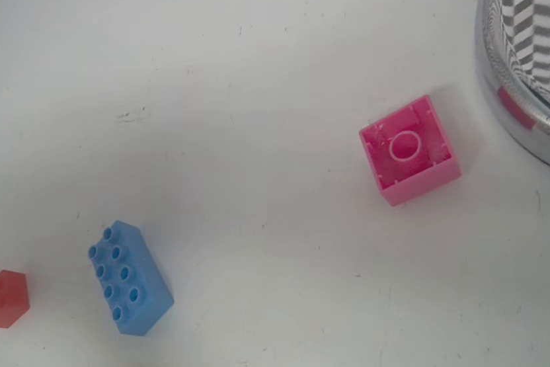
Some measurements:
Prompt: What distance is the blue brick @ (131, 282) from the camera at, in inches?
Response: 10.3 inches.

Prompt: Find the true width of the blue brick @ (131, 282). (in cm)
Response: 3.6 centimetres.

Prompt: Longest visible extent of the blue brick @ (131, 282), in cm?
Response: 6.5 centimetres.

